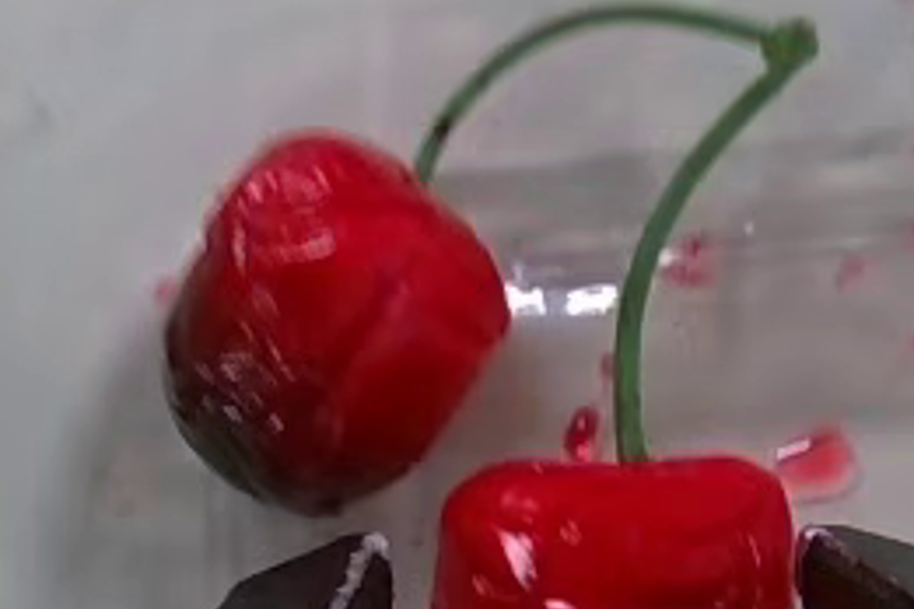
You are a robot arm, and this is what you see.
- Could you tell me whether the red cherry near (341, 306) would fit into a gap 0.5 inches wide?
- nope
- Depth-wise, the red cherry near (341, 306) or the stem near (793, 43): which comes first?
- Looking at the red cherry near (341, 306) and the stem near (793, 43), what sits nearer the lens is the red cherry.
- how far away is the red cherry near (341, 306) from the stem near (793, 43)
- Going straight from the stem near (793, 43) to the red cherry near (341, 306) covers 5.4 centimeters.
